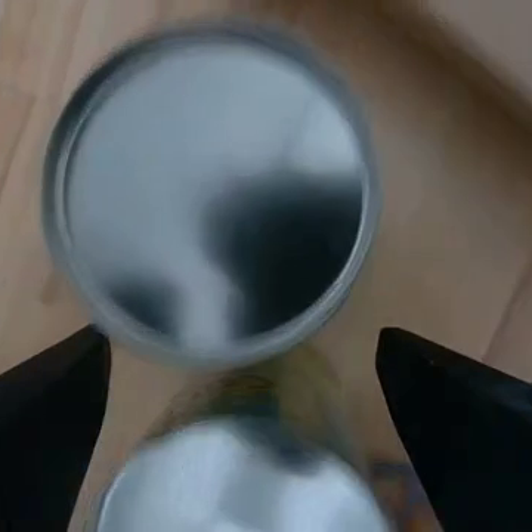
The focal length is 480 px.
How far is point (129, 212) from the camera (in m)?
0.094
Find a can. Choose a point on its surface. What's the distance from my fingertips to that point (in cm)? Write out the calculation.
Where the fingertips would meet: pixel (256, 354), depth ≈ 11.0 cm
Can: pixel (209, 194), depth ≈ 9.3 cm
Ahead = object depth - fingertip depth = 9.3 - 11.0 = -1.7 cm
Right of the fingertips ≈ -1.1 cm
Down from the fingertips ≈ -3.4 cm
Distance = sqrt(ahead^2 + right^2 + down^2) = sqrt((-1.7)^2 + (-1.1)^2 + (-3.4)^2) = 4.0 cm
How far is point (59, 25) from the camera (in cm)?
19.2
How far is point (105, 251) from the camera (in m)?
0.094
